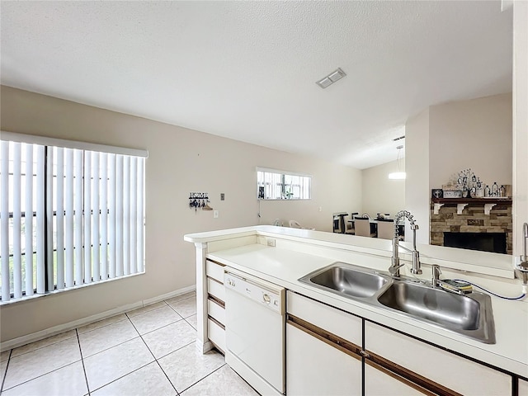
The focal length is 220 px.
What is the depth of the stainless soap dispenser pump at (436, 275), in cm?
117.7
